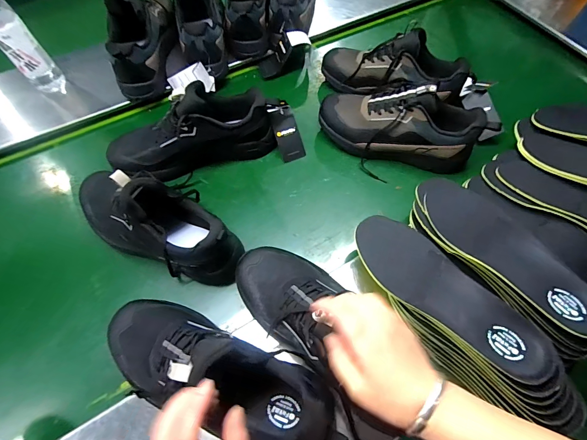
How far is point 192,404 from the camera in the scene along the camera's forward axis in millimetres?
251

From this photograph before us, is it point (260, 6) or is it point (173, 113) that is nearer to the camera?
point (173, 113)

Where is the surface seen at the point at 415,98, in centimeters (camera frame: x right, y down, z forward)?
(22.1, -22.1, 56.5)

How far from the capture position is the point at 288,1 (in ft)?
2.21

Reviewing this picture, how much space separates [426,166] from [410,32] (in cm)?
26.8

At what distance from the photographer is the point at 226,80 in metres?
0.77

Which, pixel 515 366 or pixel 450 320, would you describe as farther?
pixel 450 320

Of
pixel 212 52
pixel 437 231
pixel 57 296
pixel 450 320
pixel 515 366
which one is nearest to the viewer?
pixel 515 366

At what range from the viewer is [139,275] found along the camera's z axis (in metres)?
0.57

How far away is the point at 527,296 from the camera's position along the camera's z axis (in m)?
0.42

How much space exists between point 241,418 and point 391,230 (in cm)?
35.3

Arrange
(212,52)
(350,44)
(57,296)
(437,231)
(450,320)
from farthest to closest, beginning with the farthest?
(350,44) → (212,52) → (57,296) → (437,231) → (450,320)

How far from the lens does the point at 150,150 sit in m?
0.59

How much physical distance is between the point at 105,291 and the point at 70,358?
0.11m

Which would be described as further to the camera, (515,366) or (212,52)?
(212,52)

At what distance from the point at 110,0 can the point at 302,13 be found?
1.309ft

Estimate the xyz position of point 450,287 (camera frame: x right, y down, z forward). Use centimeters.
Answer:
(22.2, 9.4, 45.4)

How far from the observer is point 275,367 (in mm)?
385

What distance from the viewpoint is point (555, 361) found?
0.38 meters

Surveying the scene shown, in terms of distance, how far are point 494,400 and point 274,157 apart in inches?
21.35

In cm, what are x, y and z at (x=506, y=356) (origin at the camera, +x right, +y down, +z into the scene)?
(25.8, 16.4, 39.1)

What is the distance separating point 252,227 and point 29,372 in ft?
1.38

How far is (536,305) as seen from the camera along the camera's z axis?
41.5 cm
